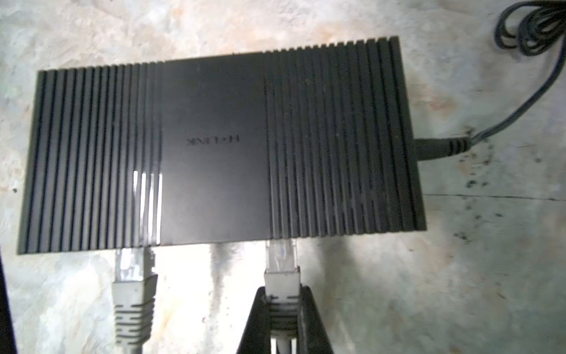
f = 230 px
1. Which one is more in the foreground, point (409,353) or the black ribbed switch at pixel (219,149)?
The black ribbed switch at pixel (219,149), it seems.
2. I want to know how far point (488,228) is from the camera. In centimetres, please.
That's 11.9 cm.
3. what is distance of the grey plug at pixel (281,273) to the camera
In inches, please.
Estimated at 3.5 in.
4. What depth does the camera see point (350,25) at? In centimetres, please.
Maybe 13.9 cm.
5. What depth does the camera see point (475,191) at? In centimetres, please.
That's 12.1 cm.
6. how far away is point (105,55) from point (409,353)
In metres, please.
Just about 0.248 m.
